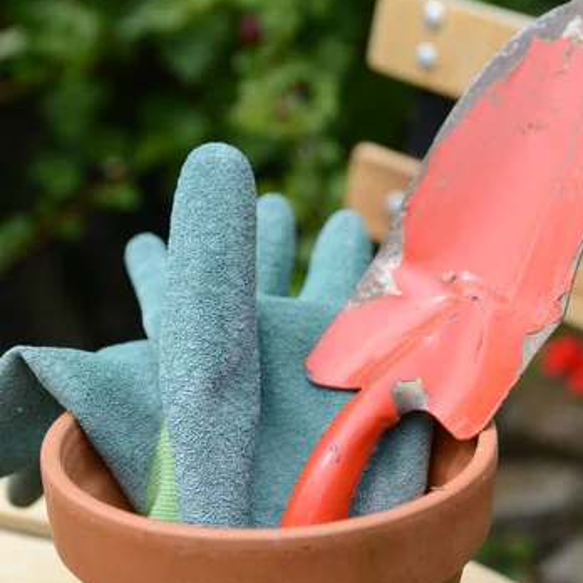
- How long is the clay pot rim please? Answer in a sentence.
- In the real world, the longest dimension of the clay pot rim is about 126 millimeters.
- Find which of the garden trowel and the clay pot rim lies farther from the camera. Answer in a sentence.
- Comparing how far the garden trowel and the clay pot rim are from the camera, the farther is the garden trowel.
